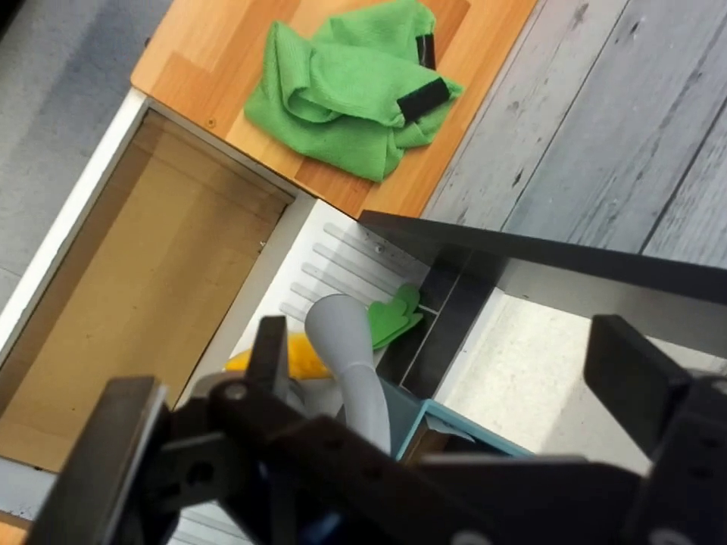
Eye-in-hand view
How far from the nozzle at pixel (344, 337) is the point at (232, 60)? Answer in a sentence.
The straight-line distance between the point at (232, 60) and the nozzle at pixel (344, 337) is 0.234 meters.
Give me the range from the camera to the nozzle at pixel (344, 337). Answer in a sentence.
The nozzle at pixel (344, 337) is at a depth of 0.298 meters.
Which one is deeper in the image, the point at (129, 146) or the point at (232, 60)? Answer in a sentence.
Of the point at (232, 60) and the point at (129, 146), the one sitting further away is the point at (129, 146).
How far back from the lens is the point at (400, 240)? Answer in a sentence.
In camera coordinates, the point at (400, 240) has a depth of 0.414 meters.
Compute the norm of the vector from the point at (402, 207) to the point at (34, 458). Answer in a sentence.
The straight-line distance between the point at (402, 207) and the point at (34, 458) is 0.384 meters.
